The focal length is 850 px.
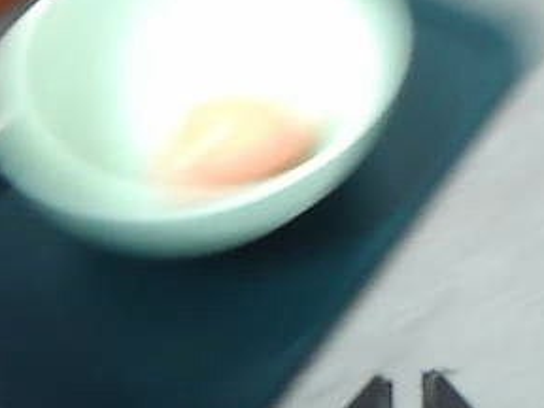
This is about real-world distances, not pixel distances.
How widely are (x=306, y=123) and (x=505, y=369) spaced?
0.405 ft

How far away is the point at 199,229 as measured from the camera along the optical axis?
0.920 ft

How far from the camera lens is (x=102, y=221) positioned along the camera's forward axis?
0.282 meters

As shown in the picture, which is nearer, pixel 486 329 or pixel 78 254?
pixel 486 329

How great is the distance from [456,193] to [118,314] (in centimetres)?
13.7

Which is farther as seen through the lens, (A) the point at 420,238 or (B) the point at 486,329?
(A) the point at 420,238

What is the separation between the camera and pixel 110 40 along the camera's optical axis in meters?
0.342

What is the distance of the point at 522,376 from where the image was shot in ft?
0.953

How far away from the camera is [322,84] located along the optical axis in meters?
0.336

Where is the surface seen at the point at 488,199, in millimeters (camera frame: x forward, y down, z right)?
(335, -2, 87)

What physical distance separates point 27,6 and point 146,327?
0.192 metres

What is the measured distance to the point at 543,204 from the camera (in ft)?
1.086

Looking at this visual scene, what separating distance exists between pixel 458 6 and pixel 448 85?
5.3cm

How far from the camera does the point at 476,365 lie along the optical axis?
295 millimetres

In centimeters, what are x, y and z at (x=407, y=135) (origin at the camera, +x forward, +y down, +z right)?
(35.4, -2.9, 5.6)

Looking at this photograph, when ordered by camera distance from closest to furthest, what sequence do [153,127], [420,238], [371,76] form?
[371,76] < [420,238] < [153,127]

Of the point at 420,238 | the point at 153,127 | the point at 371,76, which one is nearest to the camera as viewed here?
the point at 371,76

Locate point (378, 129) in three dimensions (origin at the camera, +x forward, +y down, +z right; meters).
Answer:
(0.357, -0.032, 0.045)

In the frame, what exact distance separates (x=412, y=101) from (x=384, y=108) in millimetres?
13

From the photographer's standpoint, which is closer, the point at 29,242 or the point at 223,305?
the point at 223,305

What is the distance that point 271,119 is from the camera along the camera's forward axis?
0.351 metres

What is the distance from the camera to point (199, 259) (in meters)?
0.328

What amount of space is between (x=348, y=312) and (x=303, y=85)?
0.094 meters
